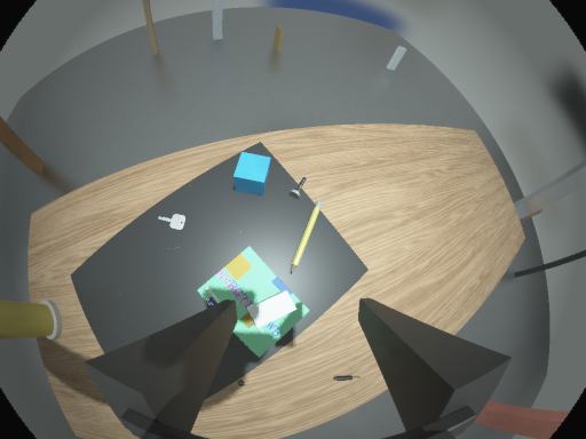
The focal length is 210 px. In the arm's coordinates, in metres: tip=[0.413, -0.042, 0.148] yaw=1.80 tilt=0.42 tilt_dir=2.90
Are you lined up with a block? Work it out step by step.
Block: pixel (271, 309)
Where the gripper would land: (277, 303)
Error right in the image ≈ -0.007 m
Error up in the image ≈ -0.008 m
Image right, in the arm's axes = (cos(yaw), sin(yaw)) = (cos(1.80), sin(1.80)) = (-0.227, 0.974)
Image up, in the arm's axes = (-sin(yaw), cos(yaw)) = (-0.974, -0.227)
Move = error right × image right + error up × image up = -0.007 × (-0.227, 0.974) + (-0.008) × (-0.974, -0.227) = (0.009, -0.005) m
Goal = tip + move = (0.413, -0.042) + (0.009, -0.005) = (0.422, -0.047) m
Distance to move = √(0.009² + (-0.005)²) = 0.010 m
Lined up (within 0.02 m)? 0.010 < 0.02, so yes
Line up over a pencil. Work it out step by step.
Pencil: pixel (306, 236)
Where the gripper would land: (277, 303)
Error right in the image ≈ 0.057 m
Error up in the image ≈ 0.110 m
Image right, in the arm's axes = (cos(yaw), sin(yaw)) = (cos(1.80), sin(1.80)) = (-0.227, 0.974)
Image up, in the arm's axes = (-sin(yaw), cos(yaw)) = (-0.974, -0.227)
Move = error right × image right + error up × image up = 0.057 × (-0.227, 0.974) + 0.110 × (-0.974, -0.227) = (-0.120, 0.031) m
Goal = tip + move = (0.413, -0.042) + (-0.120, 0.031) = (0.293, -0.011) m
Distance to move = √((-0.120)² + 0.031²) = 0.124 m
Lined up before moving (within 0.02 m)? 0.124 ≥ 0.02, so no
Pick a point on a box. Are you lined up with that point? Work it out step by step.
Box: pixel (248, 290)
Where the gripper would land: (277, 303)
Error right in the image ≈ -0.036 m
Error up in the image ≈ 0.014 m
Image right, in the arm's axes = (cos(yaw), sin(yaw)) = (cos(1.80), sin(1.80)) = (-0.227, 0.974)
Image up, in the arm's axes = (-sin(yaw), cos(yaw)) = (-0.974, -0.227)
Move = error right × image right + error up × image up = -0.036 × (-0.227, 0.974) + 0.014 × (-0.974, -0.227) = (-0.005, -0.038) m
Goal = tip + move = (0.413, -0.042) + (-0.005, -0.038) = (0.408, -0.080) m
Distance to move = √((-0.005)² + (-0.038)²) = 0.038 m
Lined up (within 0.02 m)? 0.038 ≥ 0.02, so no
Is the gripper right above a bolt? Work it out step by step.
Bolt: pixel (299, 186)
Where the gripper would land: (277, 303)
Error right in the image ≈ 0.047 m
Error up in the image ≈ 0.204 m
Image right, in the arm's axes = (cos(yaw), sin(yaw)) = (cos(1.80), sin(1.80)) = (-0.227, 0.974)
Image up, in the arm's axes = (-sin(yaw), cos(yaw)) = (-0.974, -0.227)
Move = error right × image right + error up × image up = 0.047 × (-0.227, 0.974) + 0.204 × (-0.974, -0.227) = (-0.209, -0.001) m
Goal = tip + move = (0.413, -0.042) + (-0.209, -0.001) = (0.204, -0.043) m
Distance to move = √((-0.209)² + (-0.001)²) = 0.209 m
Lined up (within 0.02 m)? 0.209 ≥ 0.02, so no
